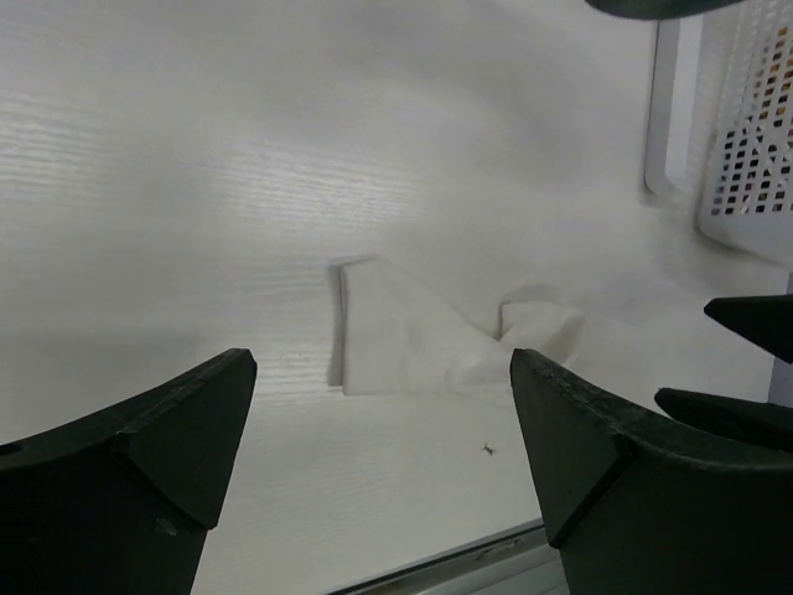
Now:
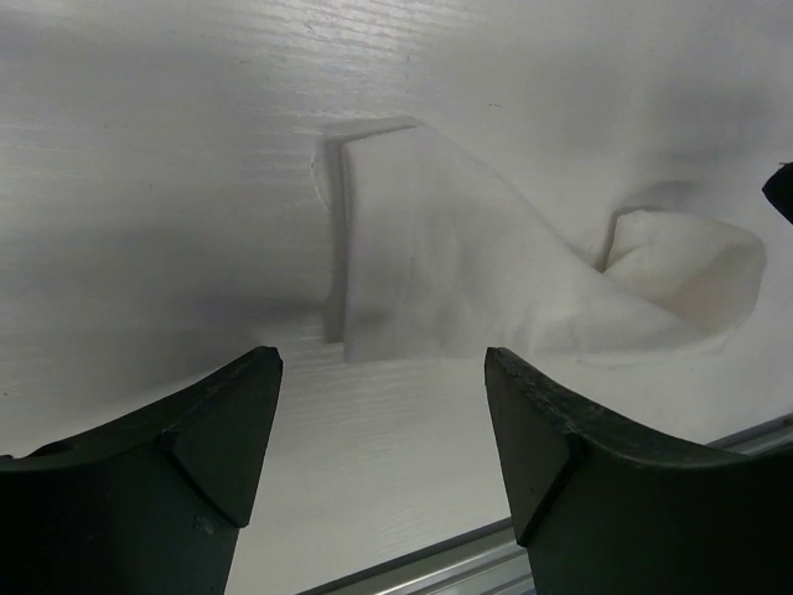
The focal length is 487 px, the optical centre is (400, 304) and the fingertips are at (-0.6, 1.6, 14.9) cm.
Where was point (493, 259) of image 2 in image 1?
[428, 331]
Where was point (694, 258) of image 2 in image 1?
[551, 327]
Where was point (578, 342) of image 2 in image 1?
[484, 378]
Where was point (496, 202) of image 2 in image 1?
[426, 298]
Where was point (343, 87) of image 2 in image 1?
[339, 240]
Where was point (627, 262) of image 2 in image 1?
[511, 332]
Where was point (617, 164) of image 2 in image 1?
[496, 276]
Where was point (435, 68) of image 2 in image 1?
[386, 229]
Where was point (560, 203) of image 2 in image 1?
[464, 299]
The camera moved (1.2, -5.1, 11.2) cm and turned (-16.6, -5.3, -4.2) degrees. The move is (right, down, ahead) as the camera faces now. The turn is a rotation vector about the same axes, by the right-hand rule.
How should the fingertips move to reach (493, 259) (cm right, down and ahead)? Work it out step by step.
In image 1: (428, 331)
Lens distortion: small
With the camera's turn undone = (428, 331) rotated by (16.6, 5.3, 4.2) degrees = (478, 191)
Parallax in y = 191 - 259 = -68 px
Pixels from centre = 191 - 304 = -113 px
Depth = (focal length * move down - pixels from centre * move ahead) / parallax = (487 * (-5.1) - (-113) * 11.2) / (-68) = (-2483.7 - (-1265.6)) / (-68) = -1218.1 / (-68) = 17.9 cm
Right of the camera = (x - centre x) * depth / focal length = (493 - 400) * 17.9 / 487 = 3.4 cm
Down from the camera = (y - centre y) * depth / focal length = (259 - 304) * 17.9 / 487 = -1.7 cm
From the fingertips = (right, down, depth) - fingertips = (3.4, -1.7, 17.9) - (-0.6, 1.6, 14.9) = (4.0, -3.3, 3.0) cm
Between the fingers? no
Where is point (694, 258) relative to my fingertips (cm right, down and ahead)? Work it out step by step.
In image 1: (551, 327)
Lens distortion: small
With the camera's turn undone = (551, 327) rotated by (16.6, 5.3, 4.2) degrees = (610, 196)
Parallax in x = 610 - 694 = -84 px
Pixels from centre = 610 - 400 = 210 px
Depth = (focal length * move right - pixels from centre * move ahead) / parallax = (487 * 1.2 - 210 * 11.2) / (-84) = (584.4 - 2352) / (-84) = -1767.6 / (-84) = 21.0 cm
Right of the camera ≈ 12.8 cm
Down from the camera ≈ -2.0 cm
From the fingertips = (right, down, depth) - fingertips = (12.8, -2.0, 21.0) - (-0.6, 1.6, 14.9) = (13.4, -3.6, 6.1) cm
Between the fingers? no
